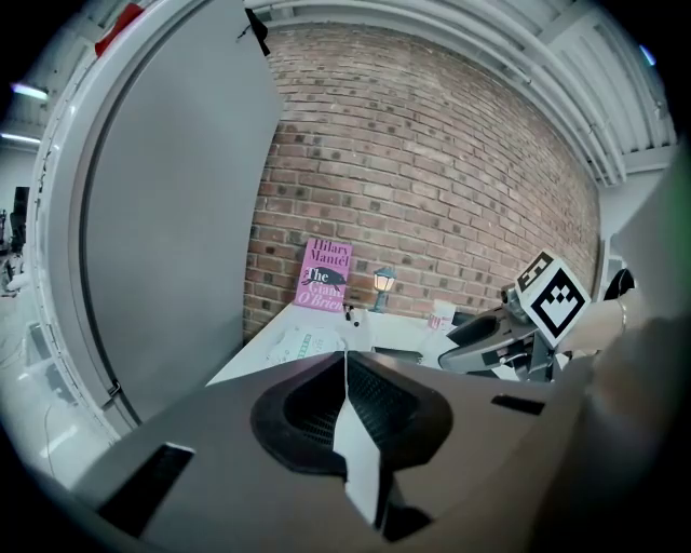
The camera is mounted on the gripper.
I'd like the distance from the camera to the surface at 221,224. [cm]
roughly 37.7 centimeters

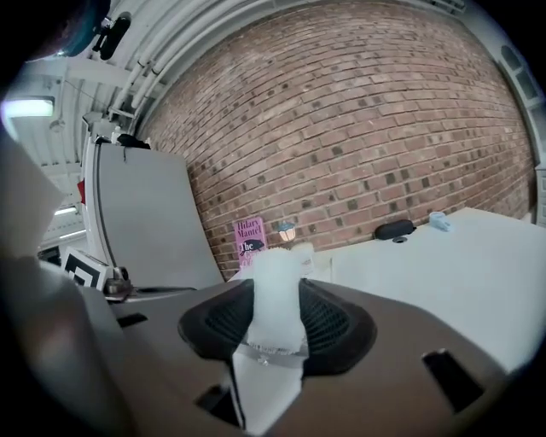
I'd like the distance from the camera to the surface at 171,119. [cm]
roughly 76.9 centimeters

